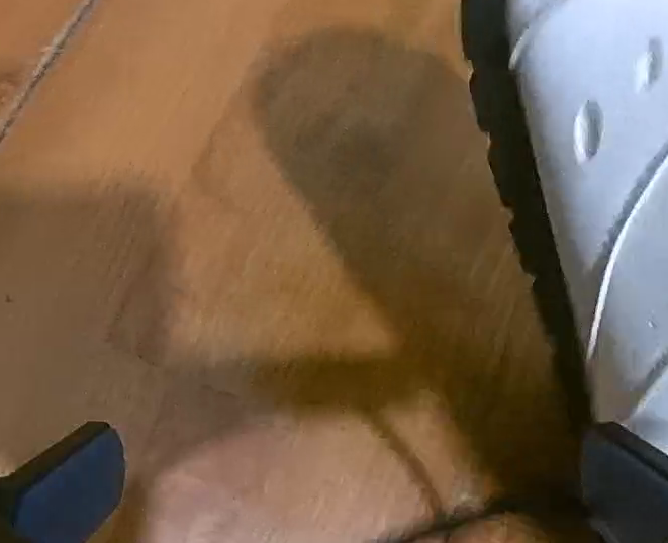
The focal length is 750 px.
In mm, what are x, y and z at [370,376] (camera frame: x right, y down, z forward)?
(14, 39, 281)

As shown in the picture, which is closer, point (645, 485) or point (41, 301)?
point (645, 485)

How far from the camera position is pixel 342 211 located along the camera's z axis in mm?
295

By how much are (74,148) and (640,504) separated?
0.775 ft

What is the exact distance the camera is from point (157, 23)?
29.7cm

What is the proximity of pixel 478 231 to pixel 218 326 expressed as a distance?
113 mm

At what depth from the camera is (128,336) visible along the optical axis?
0.261m

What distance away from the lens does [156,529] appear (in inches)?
9.67

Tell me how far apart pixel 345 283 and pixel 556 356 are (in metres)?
0.093

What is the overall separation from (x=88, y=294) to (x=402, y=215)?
0.126m

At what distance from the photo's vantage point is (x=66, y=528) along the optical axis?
0.113m

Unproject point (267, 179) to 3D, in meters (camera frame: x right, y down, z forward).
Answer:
(-0.026, -0.036, 0.291)

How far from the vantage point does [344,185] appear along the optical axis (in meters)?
0.298

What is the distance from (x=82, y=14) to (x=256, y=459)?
0.633 ft

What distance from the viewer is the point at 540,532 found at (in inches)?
11.10

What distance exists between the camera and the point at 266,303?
0.910 ft

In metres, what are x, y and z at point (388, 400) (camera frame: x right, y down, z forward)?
(0.020, 0.048, 0.280)

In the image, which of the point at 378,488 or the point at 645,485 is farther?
the point at 378,488

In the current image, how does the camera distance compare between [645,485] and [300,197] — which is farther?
[300,197]

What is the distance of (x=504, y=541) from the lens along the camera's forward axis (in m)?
0.277

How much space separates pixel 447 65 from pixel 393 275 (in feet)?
0.340
